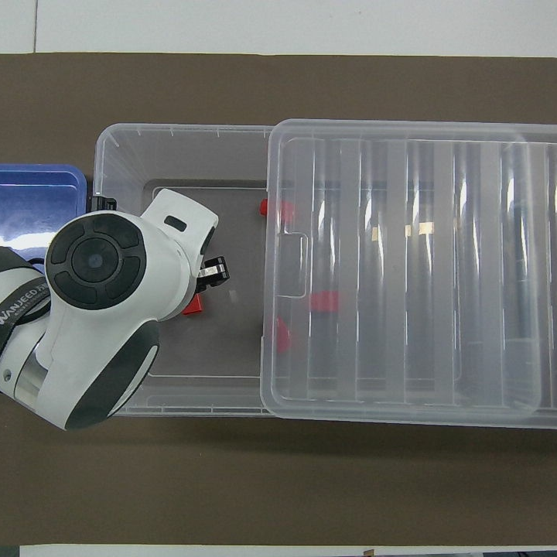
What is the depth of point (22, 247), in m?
0.856
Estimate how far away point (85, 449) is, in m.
0.831
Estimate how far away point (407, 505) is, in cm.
81.6
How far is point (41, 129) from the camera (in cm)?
88.5
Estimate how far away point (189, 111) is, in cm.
89.0
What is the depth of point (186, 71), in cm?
89.2
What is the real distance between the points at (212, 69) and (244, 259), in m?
0.328
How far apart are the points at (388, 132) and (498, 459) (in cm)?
52.9
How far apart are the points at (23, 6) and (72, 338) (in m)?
0.796
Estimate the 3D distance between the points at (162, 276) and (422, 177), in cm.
44.0
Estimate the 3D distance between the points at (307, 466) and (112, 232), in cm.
59.0
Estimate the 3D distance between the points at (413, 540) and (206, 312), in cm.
47.3
